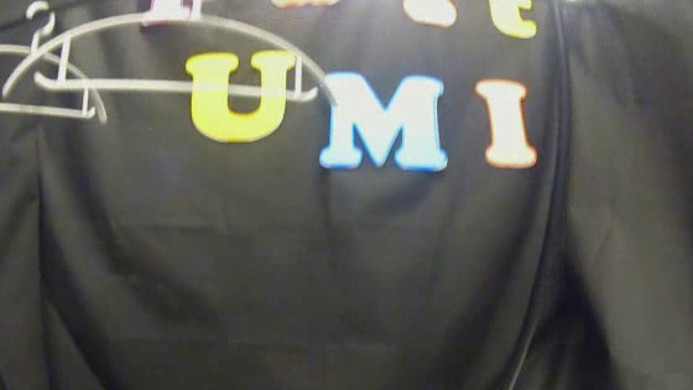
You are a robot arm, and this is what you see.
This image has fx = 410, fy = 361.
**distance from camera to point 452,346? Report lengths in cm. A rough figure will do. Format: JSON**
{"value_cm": 101}

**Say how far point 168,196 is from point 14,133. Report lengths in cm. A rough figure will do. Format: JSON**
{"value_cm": 54}

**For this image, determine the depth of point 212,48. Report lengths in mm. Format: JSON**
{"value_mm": 1057}

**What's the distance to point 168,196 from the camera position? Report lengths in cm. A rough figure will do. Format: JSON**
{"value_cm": 97}

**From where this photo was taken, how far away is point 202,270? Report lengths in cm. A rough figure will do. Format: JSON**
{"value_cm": 95}

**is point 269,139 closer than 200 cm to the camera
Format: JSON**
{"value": true}

